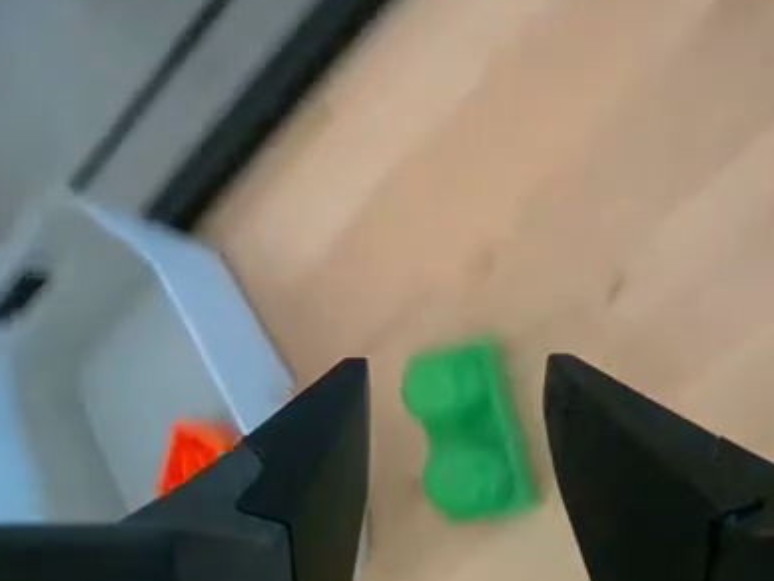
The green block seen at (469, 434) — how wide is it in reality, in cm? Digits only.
3.4
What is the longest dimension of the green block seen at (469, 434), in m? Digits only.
0.060
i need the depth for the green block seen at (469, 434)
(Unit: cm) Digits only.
22.3
